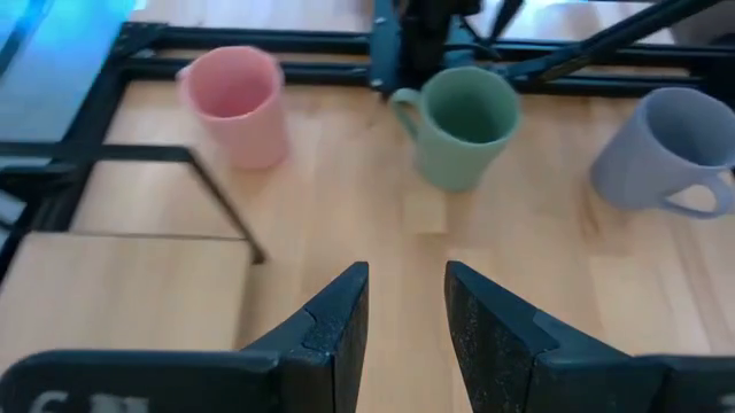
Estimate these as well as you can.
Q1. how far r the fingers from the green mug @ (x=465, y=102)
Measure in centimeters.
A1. Around 30.1 centimeters.

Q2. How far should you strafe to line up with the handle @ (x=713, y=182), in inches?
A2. Right 11.2 inches.

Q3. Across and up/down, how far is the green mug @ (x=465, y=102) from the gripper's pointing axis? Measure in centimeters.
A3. Right 8.3 centimeters, up 3.0 centimeters.

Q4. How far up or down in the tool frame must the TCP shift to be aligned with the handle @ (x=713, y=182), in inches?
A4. Down 1.2 inches.

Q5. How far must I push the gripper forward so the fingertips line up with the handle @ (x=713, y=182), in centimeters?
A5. Around 21.0 centimeters.

